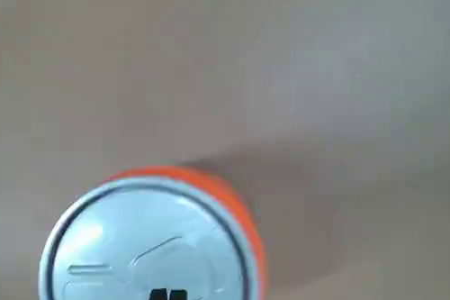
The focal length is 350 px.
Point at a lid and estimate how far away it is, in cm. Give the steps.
Pixel: (139, 234)
Edges: (40, 265), (253, 256)
Span in the image = √((253 − 40)² + (265 − 256)²) = 213 px
True span ≈ 15.9 cm
Depth = focal length × true span ÷ span in the image = 350 × 15.9 ÷ 213 = 26.1 cm
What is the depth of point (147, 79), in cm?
45.5
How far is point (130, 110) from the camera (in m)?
0.459
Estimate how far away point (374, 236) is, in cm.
42.8
